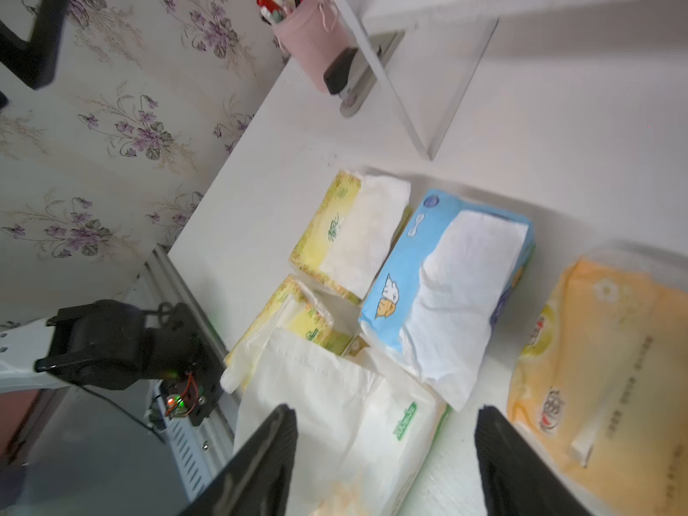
In the gripper's forward direction, the gap from the tips to the yellow tissue pack at (636,394) measures 6.0 centimeters.
In the gripper's forward direction, the gap from the tips to the blue pack at (387,305) measures 14.8 centimeters.
In the left-right direction, the blue pack at (387,305) is displaced from the claw by 0.5 centimeters to the right.
The side of the gripper that the yellow tissue pack at (636,394) is on is the right.
